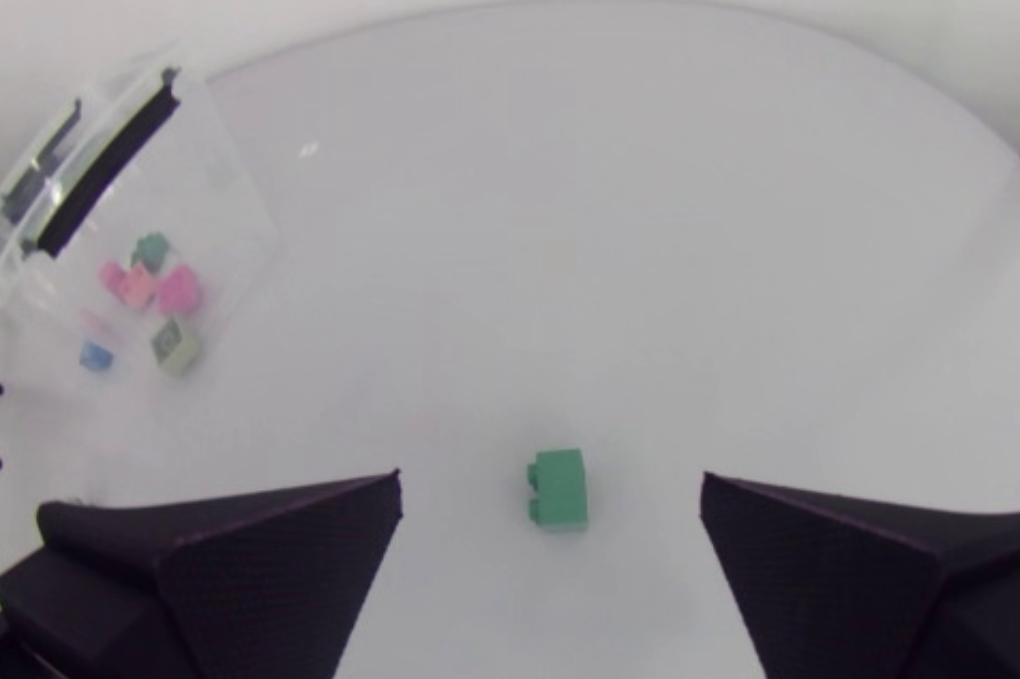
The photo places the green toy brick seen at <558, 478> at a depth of 7.7 inches.
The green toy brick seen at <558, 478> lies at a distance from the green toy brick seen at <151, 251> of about 10.3 inches.
